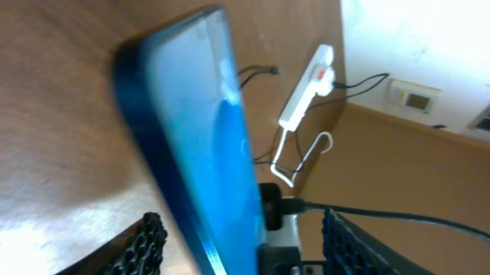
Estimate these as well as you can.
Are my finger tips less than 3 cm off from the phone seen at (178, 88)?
No
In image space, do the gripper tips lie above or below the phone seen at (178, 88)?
Below
